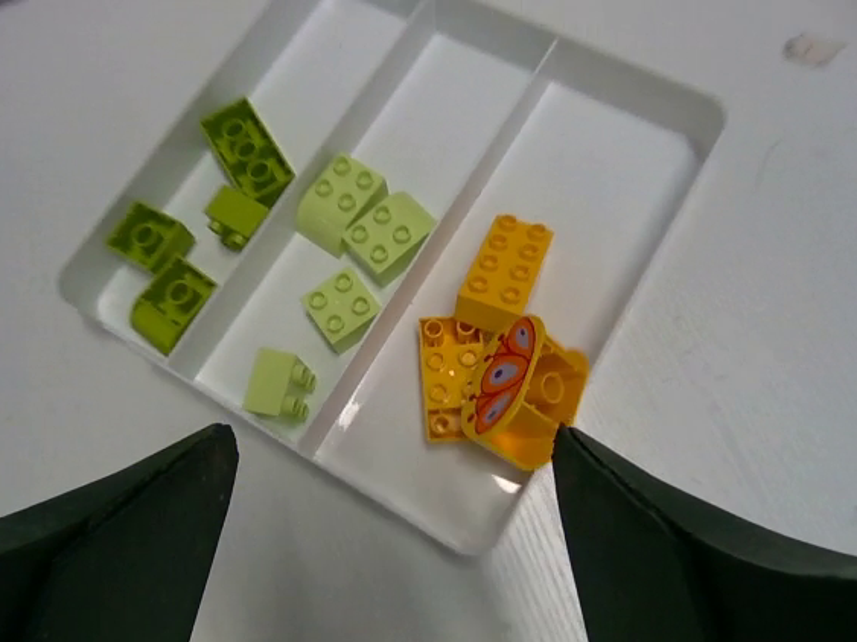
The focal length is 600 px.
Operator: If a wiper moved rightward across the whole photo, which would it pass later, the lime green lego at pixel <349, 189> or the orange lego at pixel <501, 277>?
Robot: the orange lego
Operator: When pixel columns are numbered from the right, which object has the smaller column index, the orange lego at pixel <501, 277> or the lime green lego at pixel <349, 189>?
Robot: the orange lego
